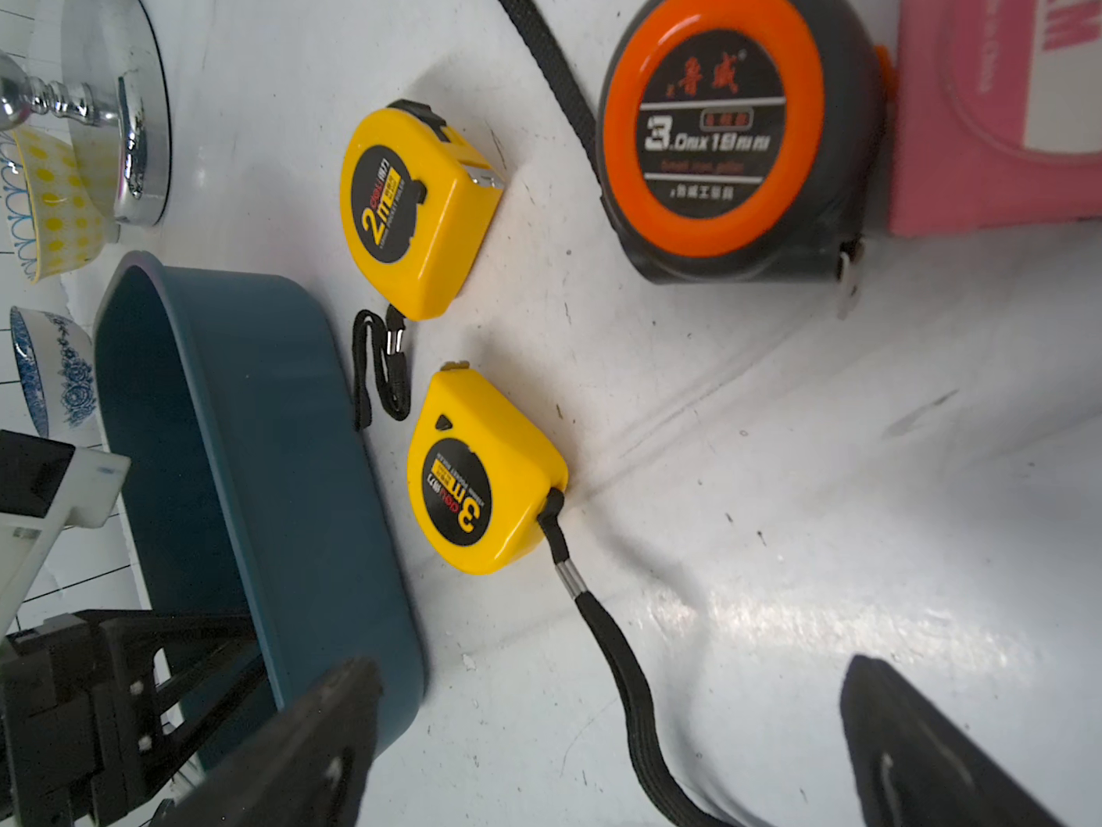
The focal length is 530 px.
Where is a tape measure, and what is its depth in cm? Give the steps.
Pixel: (742, 99)
Edge pixels: (598, 119), (884, 113)
Apparent size = √((884 − 598)² + (119 − 113)²) = 286 px
True size ≈ 5.4 cm
Depth = focal length × true size / apparent size = 530 × 5.4 / 286 = 10.0 cm
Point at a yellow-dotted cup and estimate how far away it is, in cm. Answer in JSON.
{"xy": [70, 229], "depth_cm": 40.5}
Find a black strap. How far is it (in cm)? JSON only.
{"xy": [393, 382], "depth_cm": 22.2}
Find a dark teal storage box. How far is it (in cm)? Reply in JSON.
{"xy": [252, 499], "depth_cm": 20.5}
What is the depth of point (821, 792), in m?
0.144
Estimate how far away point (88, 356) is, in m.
0.502
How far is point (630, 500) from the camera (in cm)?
16.8
